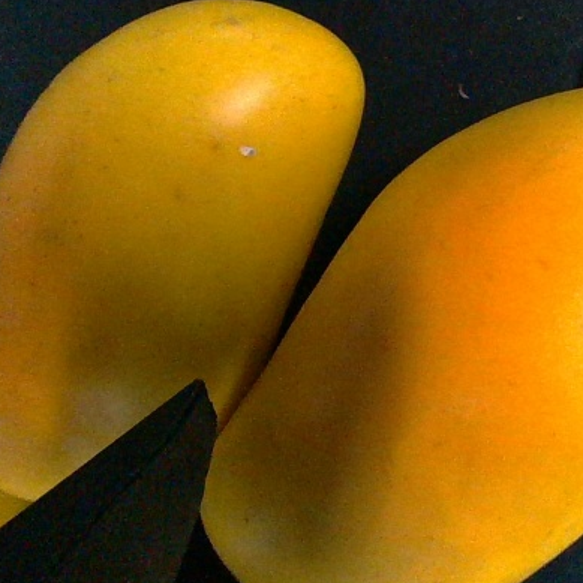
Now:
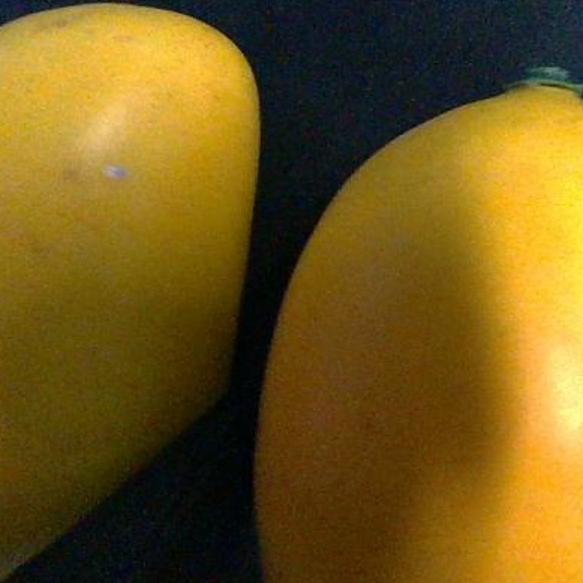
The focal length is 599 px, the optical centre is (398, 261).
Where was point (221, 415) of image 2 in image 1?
on the gripper
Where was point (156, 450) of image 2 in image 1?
on the gripper
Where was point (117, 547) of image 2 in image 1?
on the gripper
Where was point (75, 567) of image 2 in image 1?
on the gripper
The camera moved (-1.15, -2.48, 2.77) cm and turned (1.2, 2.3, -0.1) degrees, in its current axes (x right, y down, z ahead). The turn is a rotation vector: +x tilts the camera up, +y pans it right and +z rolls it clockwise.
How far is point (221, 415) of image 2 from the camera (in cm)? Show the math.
In image 1: it moves with the camera, so can't triangulate
Estimated depth ~ 8.1 cm
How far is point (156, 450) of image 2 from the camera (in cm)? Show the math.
In image 1: it moves with the camera, so can't triangulate
Estimated depth ~ 8.2 cm
